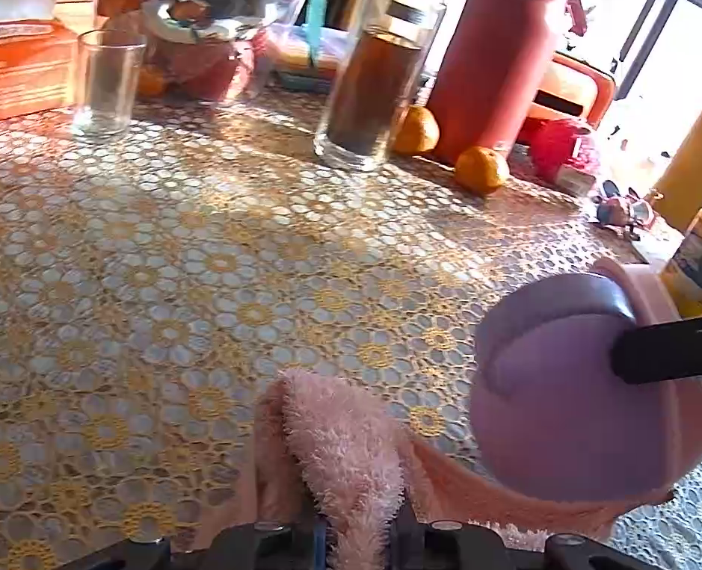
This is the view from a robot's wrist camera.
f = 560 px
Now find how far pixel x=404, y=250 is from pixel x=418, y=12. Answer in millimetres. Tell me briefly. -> About 182 mm, straight-line.
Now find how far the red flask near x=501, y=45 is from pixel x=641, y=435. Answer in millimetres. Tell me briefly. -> About 413 mm, straight-line.
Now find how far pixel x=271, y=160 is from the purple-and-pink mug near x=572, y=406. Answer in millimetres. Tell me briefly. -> About 328 mm, straight-line.
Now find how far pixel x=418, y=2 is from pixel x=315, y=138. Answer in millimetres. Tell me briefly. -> About 149 mm, straight-line.
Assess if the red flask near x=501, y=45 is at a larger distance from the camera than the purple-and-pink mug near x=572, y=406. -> Yes.
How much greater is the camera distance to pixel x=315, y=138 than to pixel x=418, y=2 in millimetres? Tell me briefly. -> by 92 mm
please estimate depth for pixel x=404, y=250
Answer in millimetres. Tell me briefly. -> About 390 mm.
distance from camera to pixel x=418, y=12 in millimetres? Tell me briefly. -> Depth: 382 mm.
